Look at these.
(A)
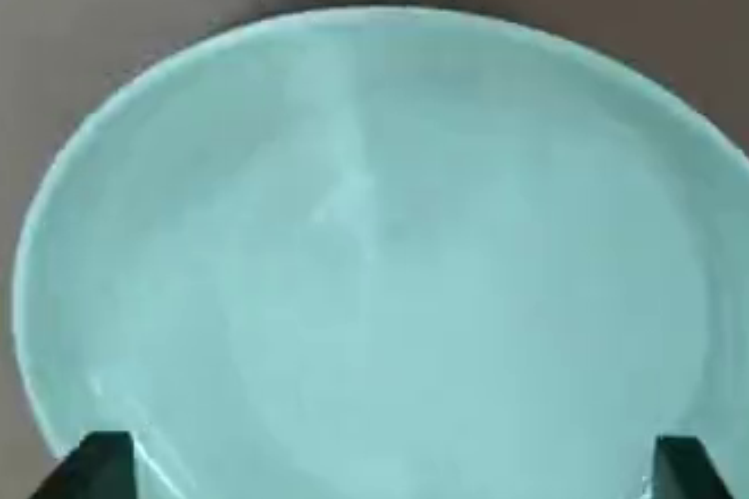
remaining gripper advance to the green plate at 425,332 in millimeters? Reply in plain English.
About 69mm along the axis.
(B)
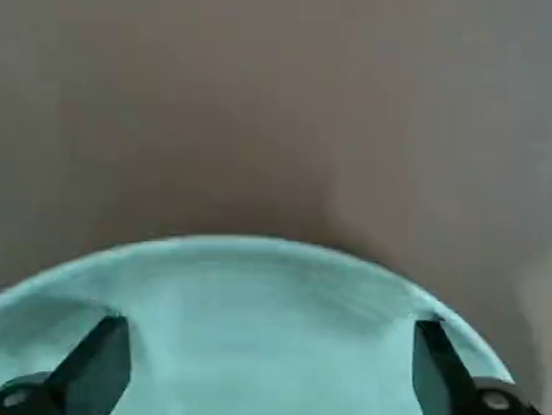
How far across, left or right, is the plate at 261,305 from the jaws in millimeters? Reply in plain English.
3mm left.
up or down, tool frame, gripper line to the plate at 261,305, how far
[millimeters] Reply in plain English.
Move 11mm up.
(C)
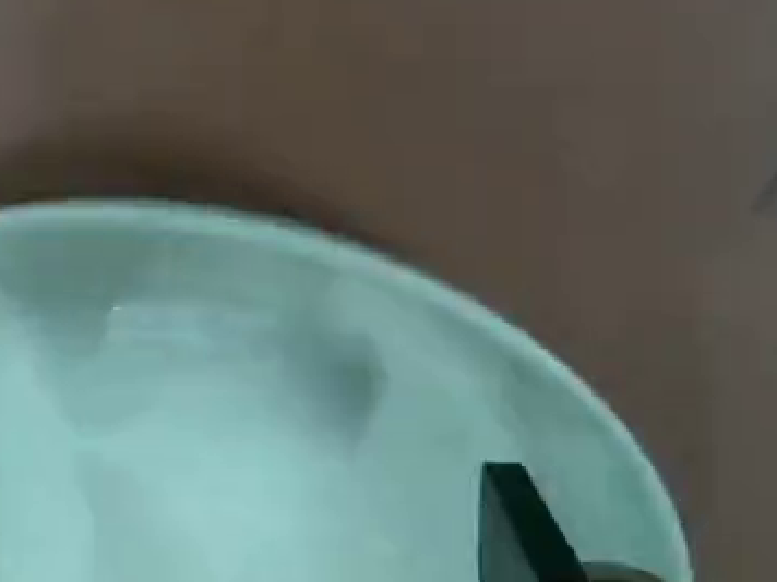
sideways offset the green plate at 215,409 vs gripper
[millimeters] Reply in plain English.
From here, 5mm left.
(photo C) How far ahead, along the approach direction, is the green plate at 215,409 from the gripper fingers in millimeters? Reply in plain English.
17mm from the fingertips.
